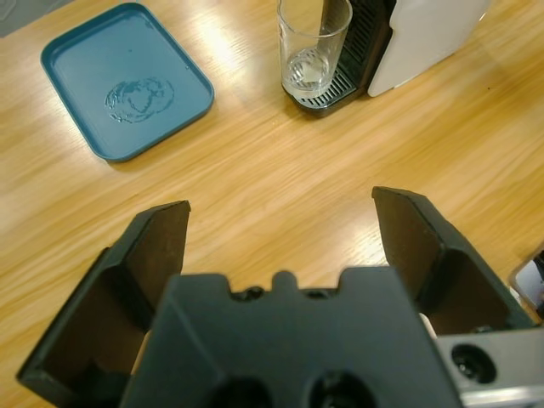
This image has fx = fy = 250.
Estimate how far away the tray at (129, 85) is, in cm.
33.7
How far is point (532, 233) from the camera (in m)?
0.300
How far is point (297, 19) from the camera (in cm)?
27.4
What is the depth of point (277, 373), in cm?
4.1
